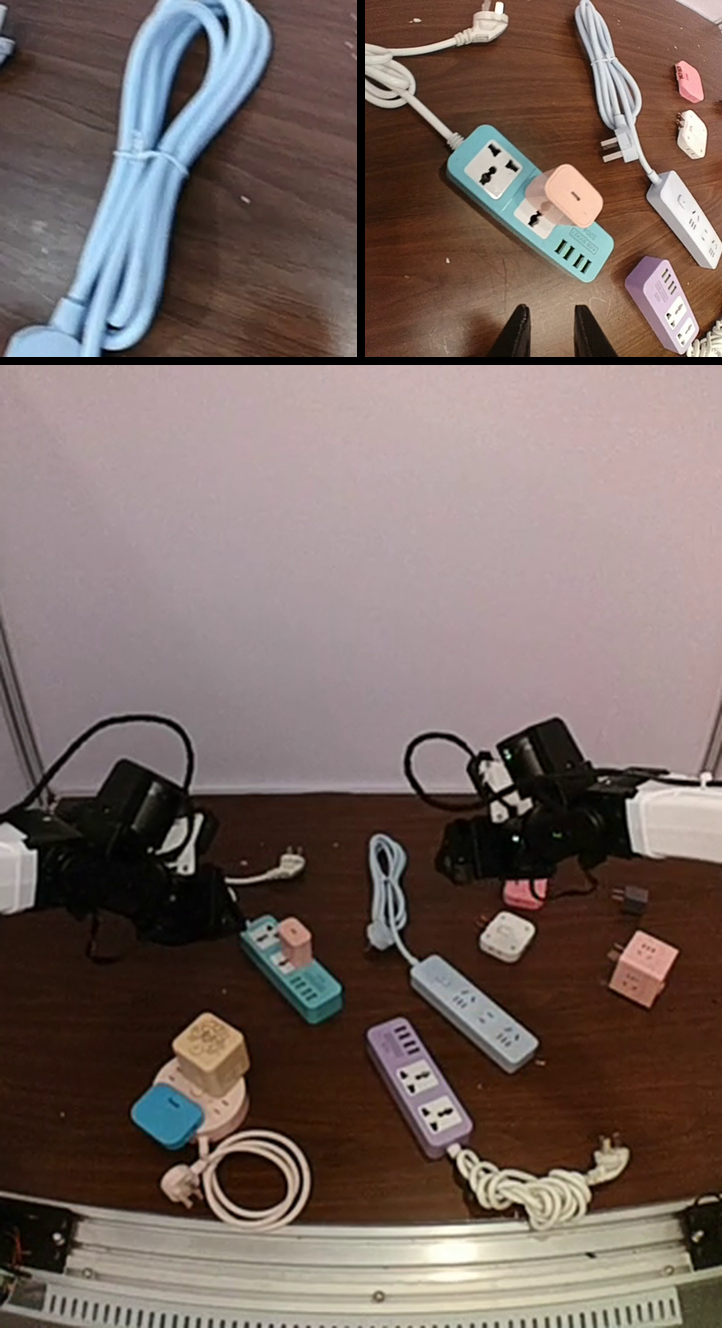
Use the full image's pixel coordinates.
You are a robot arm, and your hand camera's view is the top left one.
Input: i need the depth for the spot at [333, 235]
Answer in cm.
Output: 22.6 cm
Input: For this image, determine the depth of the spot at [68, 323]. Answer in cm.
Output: 21.9 cm
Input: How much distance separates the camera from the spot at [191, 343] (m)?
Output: 0.228 m
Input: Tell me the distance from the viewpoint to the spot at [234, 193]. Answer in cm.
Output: 24.5 cm
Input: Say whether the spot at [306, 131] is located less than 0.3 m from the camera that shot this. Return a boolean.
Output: true
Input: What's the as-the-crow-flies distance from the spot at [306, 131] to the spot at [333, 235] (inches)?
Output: 2.0 in
